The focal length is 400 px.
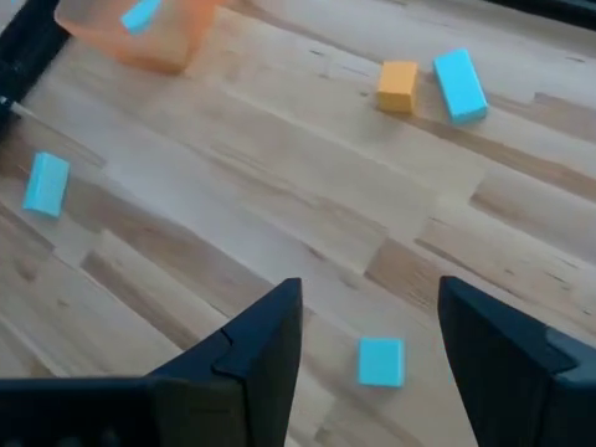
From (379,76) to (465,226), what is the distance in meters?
0.163

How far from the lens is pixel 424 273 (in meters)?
0.306

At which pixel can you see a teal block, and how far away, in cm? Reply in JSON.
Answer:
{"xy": [460, 85], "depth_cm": 32.5}

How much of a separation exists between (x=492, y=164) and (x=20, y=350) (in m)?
0.465

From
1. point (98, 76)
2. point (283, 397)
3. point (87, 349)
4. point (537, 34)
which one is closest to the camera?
point (283, 397)

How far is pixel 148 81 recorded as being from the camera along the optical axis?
461 millimetres

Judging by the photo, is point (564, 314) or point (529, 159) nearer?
point (564, 314)

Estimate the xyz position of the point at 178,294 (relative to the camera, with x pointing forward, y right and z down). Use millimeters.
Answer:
(371, -106, 64)

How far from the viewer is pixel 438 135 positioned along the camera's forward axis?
1.097 ft

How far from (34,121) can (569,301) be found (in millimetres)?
580

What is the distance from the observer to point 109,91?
47.6 centimetres

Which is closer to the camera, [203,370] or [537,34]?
[203,370]

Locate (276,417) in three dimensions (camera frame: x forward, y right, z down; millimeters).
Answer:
(79, -4, 38)

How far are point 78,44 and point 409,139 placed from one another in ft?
1.409

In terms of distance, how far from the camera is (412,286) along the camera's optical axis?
12.06 inches

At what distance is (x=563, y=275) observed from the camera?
0.273 meters

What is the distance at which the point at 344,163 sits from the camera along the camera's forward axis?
35.6 cm

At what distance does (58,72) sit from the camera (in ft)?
1.681

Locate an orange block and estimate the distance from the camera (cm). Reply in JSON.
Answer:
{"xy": [397, 87], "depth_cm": 32.6}
